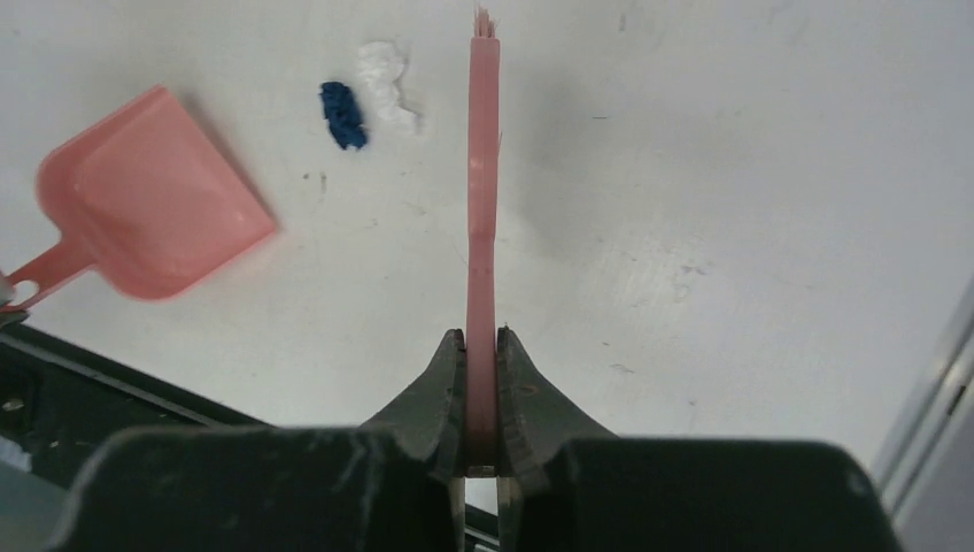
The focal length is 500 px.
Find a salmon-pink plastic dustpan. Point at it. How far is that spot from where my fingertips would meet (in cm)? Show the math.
Where the fingertips would meet: pixel (483, 340), depth ≈ 14.9 cm
Salmon-pink plastic dustpan: pixel (156, 213), depth ≈ 44.2 cm
Forward = object depth - fingertip depth = 44.2 - 14.9 = 29.3 cm
Right of the fingertips ≈ -29.6 cm
Down from the fingertips ≈ -7.8 cm
Distance = √(forward² + right² + down²) = √(29.3² + (-29.6)² + (-7.8)²) = 42.4 cm
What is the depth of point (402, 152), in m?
0.401
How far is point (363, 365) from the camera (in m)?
0.438
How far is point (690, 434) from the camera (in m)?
0.397
